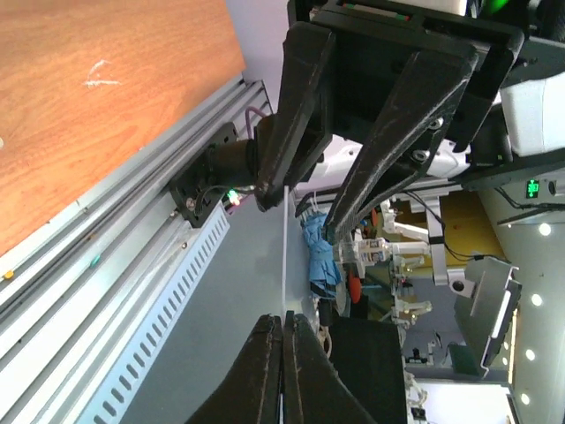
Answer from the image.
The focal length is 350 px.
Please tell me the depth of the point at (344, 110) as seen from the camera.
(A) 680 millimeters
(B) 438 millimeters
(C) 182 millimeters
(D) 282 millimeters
(C)

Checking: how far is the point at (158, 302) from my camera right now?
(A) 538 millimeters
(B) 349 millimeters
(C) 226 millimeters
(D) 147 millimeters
(B)

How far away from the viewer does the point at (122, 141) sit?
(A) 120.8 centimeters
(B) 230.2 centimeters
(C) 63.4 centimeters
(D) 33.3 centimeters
(D)

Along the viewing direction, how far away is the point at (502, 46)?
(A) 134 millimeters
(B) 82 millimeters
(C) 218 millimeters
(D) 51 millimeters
(A)

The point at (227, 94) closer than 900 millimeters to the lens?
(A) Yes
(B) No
(A)

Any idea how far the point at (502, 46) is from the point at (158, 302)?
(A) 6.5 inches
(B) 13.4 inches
(B)

